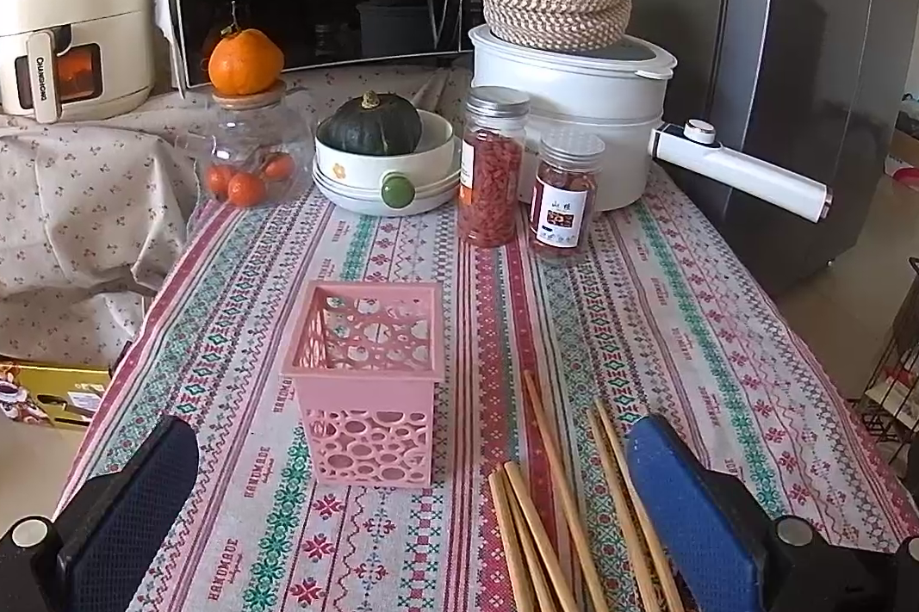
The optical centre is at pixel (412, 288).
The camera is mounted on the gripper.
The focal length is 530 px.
Roughly where is the long handle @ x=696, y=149 relative to the camera, in inches? Use x right, y down, z forward for the axes and give x, y, z.
=> (11.7, -5.2, 19.6)
Locate the squash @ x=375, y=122 in 3D relative to the camera. Output x, y, z in inches, where the axes are x right, y down, z forward.
=> (-1.7, -6.2, 21.1)
